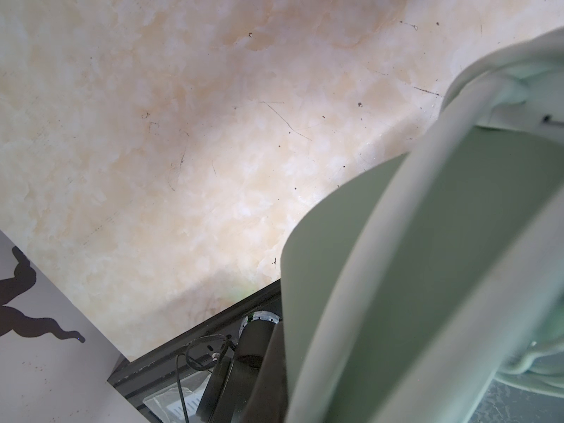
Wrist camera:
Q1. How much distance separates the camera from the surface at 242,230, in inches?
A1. Maybe 11.8 in.

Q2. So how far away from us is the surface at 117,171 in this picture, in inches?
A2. Looks like 11.7 in.

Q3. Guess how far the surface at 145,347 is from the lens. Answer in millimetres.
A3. I'd estimate 396 mm.

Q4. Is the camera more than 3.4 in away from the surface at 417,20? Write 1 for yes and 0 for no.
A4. 1

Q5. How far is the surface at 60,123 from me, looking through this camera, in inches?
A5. About 11.3 in from the camera.

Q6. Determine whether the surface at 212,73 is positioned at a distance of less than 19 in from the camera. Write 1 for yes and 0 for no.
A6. 1

